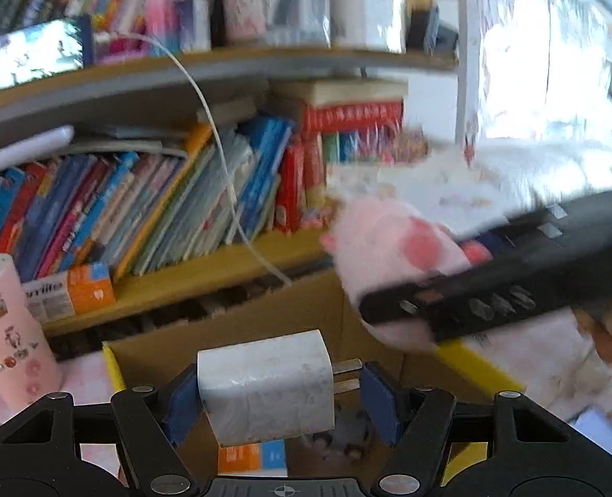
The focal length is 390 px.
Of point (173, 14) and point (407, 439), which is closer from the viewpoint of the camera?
point (407, 439)

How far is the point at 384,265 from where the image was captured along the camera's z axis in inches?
7.18

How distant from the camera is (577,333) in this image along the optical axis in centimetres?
44.4

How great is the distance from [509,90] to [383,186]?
91.6 cm

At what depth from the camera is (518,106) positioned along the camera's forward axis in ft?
3.854

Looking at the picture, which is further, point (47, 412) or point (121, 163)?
point (121, 163)

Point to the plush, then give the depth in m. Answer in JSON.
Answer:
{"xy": [390, 250], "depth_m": 0.184}

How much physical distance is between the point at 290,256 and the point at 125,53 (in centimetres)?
35.8

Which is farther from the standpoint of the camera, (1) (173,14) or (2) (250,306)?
(1) (173,14)

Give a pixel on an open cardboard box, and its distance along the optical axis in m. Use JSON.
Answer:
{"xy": [233, 328], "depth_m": 0.333}

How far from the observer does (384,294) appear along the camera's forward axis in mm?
170

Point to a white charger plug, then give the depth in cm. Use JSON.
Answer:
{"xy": [267, 394], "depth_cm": 12.8}

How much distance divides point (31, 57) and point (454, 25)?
63.1 cm

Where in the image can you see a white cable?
[216, 134]

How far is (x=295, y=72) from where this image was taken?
0.588 meters

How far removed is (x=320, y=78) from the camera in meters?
0.564

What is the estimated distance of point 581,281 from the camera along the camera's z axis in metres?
0.102

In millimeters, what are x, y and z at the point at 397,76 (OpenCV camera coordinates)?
(170, -320, 664)

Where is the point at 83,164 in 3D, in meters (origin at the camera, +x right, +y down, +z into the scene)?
(-0.276, -0.110, 0.427)

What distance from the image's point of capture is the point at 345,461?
276mm

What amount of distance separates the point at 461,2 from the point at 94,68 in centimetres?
55.3
